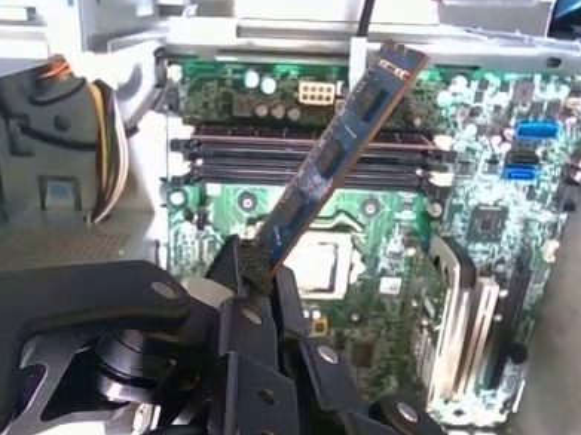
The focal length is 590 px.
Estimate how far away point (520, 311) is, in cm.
38.5
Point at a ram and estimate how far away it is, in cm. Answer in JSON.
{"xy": [346, 143], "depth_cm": 14.0}
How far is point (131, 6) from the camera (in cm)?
25.5
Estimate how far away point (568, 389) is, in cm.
35.5
